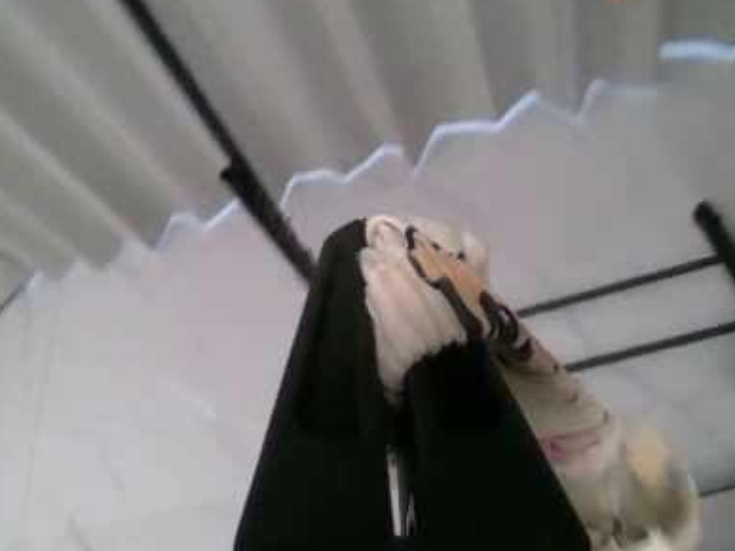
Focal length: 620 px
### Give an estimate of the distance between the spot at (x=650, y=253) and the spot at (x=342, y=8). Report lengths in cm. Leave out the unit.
81.5

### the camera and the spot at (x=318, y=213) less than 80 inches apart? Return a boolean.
True

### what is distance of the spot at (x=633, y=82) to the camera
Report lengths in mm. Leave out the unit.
1533

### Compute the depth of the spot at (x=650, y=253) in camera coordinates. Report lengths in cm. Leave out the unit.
132.9

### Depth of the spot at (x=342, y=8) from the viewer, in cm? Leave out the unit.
125.4

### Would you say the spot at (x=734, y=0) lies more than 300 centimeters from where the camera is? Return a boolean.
False

